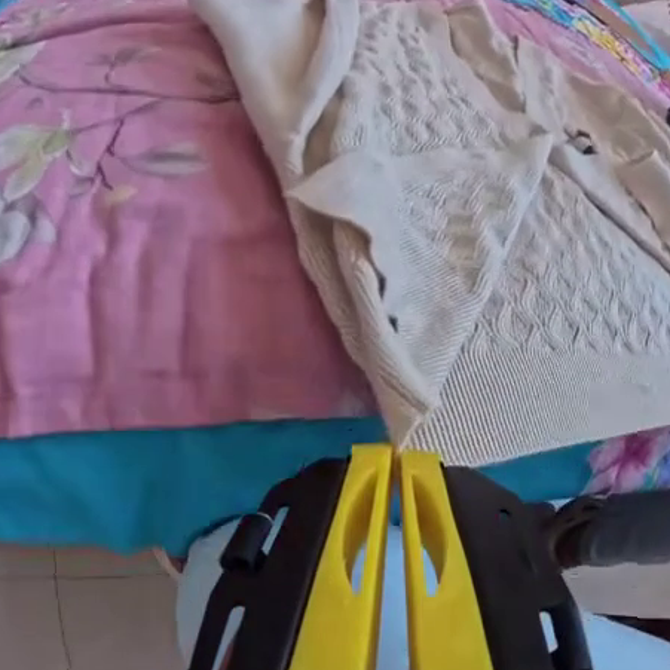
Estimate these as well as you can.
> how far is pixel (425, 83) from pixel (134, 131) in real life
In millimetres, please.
Looks like 245 mm.
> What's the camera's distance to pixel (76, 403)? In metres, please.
Somewhere near 0.186 m.
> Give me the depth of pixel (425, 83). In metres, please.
0.348 m or so.
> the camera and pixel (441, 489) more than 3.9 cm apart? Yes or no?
Yes.
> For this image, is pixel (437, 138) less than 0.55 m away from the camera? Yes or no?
Yes.
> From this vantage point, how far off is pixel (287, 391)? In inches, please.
I'd say 8.2 in.
